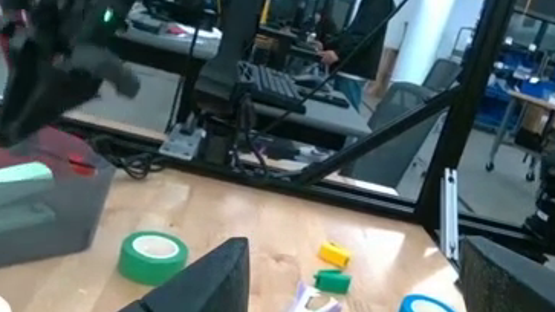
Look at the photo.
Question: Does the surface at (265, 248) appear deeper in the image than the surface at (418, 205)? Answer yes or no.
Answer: No.

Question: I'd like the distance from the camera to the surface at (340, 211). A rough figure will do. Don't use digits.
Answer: Seventy-seven centimetres.

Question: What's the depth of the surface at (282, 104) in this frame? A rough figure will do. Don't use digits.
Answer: One hundred five centimetres.

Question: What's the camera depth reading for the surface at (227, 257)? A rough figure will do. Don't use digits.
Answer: Nine centimetres.

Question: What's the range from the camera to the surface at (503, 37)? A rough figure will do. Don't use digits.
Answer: Seventy-two centimetres.

